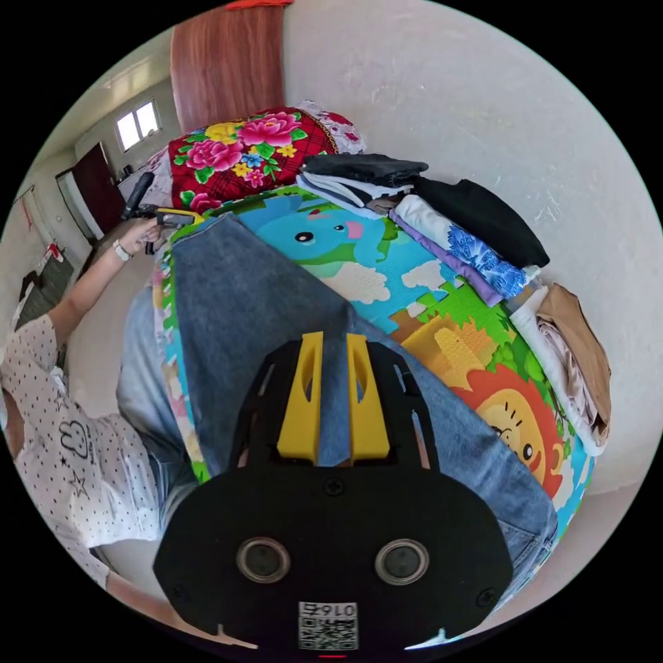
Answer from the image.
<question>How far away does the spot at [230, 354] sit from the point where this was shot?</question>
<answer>Roughly 13.0 in from the viewpoint.</answer>
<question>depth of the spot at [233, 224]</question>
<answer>20.7 in from the camera.</answer>
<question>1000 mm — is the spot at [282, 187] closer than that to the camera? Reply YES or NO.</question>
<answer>YES</answer>
